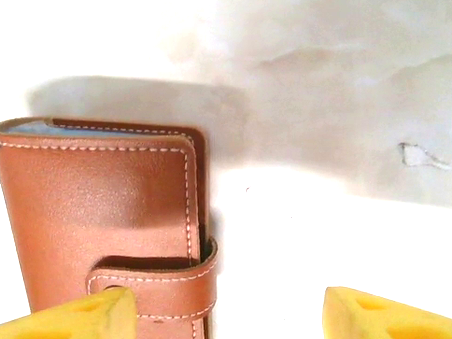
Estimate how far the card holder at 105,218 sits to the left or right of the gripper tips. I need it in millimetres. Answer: Left by 39 millimeters
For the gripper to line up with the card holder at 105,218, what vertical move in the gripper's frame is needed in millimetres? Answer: Up by 7 millimeters
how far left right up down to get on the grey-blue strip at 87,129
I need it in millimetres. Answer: Left by 47 millimeters, then up by 30 millimeters
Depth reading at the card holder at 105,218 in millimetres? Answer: 115 millimeters
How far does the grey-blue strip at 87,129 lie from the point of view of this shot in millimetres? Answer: 122 millimeters
